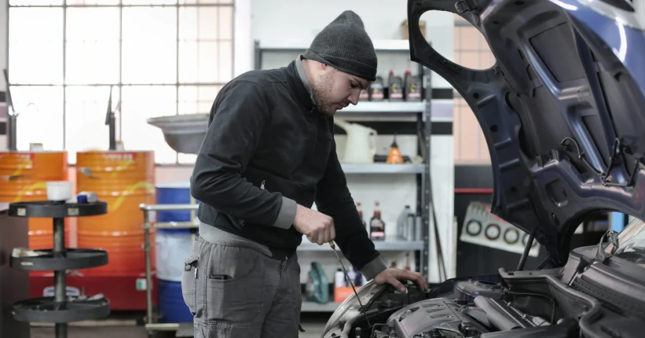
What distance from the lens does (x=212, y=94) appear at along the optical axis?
6.96m

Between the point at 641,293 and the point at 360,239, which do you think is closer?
the point at 641,293

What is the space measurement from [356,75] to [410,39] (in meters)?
0.23

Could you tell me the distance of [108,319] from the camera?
4848 mm

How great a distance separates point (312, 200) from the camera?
195cm

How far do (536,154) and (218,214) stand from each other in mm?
921

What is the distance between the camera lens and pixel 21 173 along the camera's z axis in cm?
486

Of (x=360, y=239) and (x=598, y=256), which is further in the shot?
(x=360, y=239)

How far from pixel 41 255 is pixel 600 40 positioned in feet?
10.4

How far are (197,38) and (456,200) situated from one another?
3706 millimetres

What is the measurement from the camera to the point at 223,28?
7.05 m

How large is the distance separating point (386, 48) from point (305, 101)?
105 inches

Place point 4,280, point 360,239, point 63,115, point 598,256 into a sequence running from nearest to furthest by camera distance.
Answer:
point 598,256, point 360,239, point 4,280, point 63,115

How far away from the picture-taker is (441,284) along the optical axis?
1916mm

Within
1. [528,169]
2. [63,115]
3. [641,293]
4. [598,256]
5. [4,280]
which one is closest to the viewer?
[641,293]

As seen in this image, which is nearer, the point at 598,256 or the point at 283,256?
the point at 598,256

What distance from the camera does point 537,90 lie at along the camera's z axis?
1.54 m

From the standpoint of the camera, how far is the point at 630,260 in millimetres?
1354

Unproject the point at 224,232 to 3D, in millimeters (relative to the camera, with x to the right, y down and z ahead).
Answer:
(-283, 183, 1754)

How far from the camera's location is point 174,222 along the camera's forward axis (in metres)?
4.29

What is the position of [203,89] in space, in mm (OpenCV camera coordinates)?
(-1367, -910, 6980)

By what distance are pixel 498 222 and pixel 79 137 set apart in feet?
15.5

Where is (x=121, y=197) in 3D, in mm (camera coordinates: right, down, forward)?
(-1609, 229, 4848)
